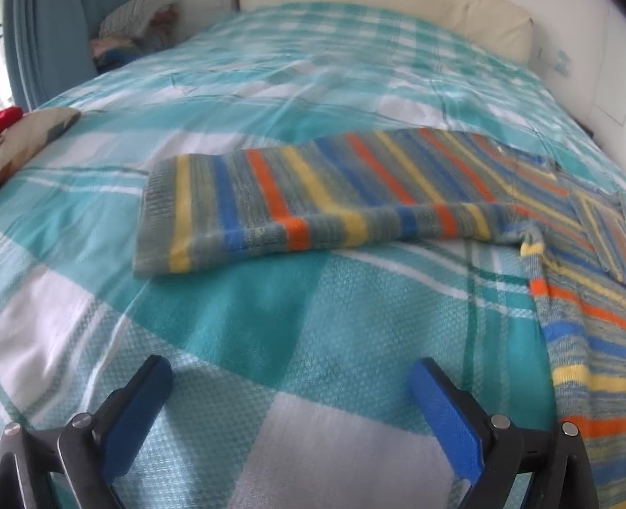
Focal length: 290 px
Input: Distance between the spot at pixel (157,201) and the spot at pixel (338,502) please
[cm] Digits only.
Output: 17.0
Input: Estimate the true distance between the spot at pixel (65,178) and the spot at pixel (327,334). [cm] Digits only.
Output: 26.9
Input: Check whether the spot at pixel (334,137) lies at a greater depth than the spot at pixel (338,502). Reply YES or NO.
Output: YES
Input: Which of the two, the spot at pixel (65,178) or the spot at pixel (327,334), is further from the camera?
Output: spot at pixel (65,178)
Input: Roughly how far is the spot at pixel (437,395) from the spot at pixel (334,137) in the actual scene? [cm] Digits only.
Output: 19.7
